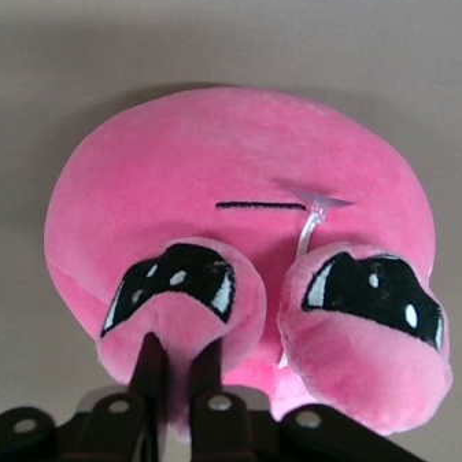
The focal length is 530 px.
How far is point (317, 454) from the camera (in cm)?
10.0
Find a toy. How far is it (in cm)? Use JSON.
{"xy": [243, 215], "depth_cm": 19.7}
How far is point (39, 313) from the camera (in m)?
0.356
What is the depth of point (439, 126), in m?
0.315
